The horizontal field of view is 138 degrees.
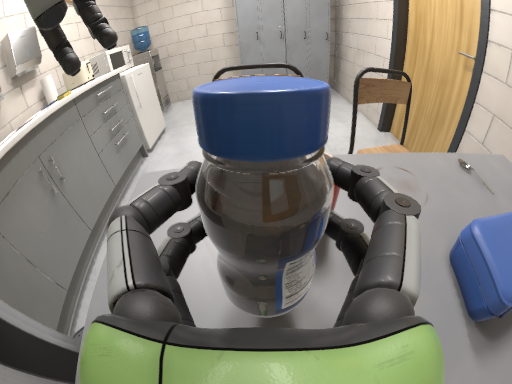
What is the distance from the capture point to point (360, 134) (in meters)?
1.911

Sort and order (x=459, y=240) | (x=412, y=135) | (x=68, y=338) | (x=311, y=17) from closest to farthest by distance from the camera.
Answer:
1. (x=459, y=240)
2. (x=68, y=338)
3. (x=412, y=135)
4. (x=311, y=17)

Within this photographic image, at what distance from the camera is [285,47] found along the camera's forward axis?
233.5cm

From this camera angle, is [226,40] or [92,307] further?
[226,40]

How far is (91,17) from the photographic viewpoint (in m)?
0.093

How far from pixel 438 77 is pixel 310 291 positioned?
6.153ft

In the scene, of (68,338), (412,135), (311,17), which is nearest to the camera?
(68,338)

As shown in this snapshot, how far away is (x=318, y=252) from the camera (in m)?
0.258

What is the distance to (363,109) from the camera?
7.335ft

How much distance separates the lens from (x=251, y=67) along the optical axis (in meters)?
0.716

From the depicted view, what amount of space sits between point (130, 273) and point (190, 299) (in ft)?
0.690

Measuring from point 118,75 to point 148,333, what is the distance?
1.969 meters

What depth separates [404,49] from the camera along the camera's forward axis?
130.7 centimetres

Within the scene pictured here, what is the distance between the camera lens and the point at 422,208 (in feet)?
0.942

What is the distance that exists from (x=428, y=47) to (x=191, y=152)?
2.306 meters

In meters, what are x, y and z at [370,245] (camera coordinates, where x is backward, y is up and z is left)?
(-0.062, -0.018, -0.038)

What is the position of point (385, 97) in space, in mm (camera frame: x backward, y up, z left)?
(-796, 442, -605)

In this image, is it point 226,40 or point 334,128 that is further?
point 226,40

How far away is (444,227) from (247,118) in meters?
0.375

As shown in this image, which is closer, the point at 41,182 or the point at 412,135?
the point at 41,182

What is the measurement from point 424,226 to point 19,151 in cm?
140.6

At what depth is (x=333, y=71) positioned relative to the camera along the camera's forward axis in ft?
9.462

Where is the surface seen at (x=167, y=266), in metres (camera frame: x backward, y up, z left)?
(-0.097, -0.038, 0.045)
